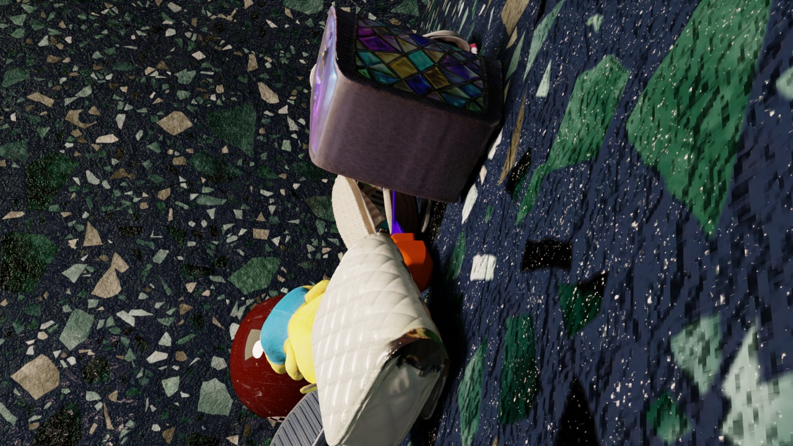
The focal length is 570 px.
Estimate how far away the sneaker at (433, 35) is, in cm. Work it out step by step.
Edges: (310, 77), (474, 44)
Physical size parallel to the image plane: about 25.9 cm
Size in the image = sqrt((474 - 310)^2 + (77 - 44)^2) = 167 px
Depth = focal length * physical size / size in the image = 570 * 25.9 / 167 = 88.4 cm
